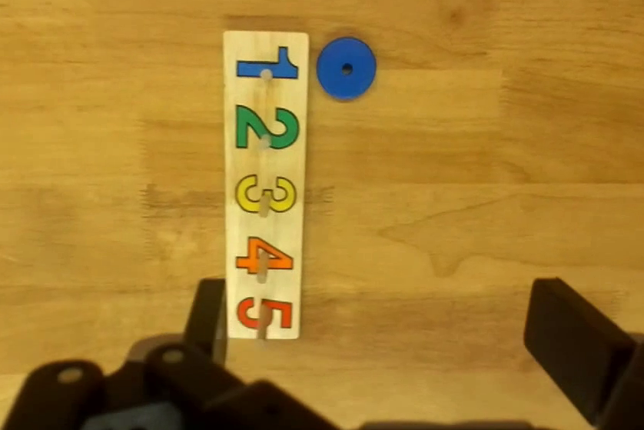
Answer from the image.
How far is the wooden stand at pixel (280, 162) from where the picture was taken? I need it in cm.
39.2 cm
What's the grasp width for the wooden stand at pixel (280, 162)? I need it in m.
0.056 m
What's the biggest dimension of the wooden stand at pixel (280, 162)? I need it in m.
0.222 m
